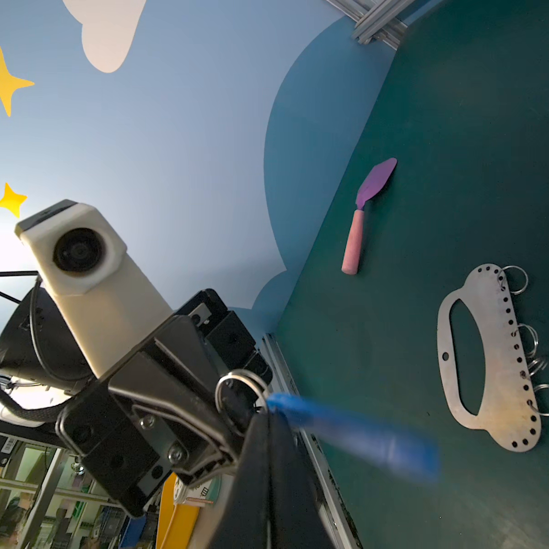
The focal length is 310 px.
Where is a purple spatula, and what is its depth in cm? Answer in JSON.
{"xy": [376, 178], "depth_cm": 53.8}
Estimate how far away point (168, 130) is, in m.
0.65
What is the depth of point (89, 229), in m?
0.14
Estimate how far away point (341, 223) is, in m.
0.62
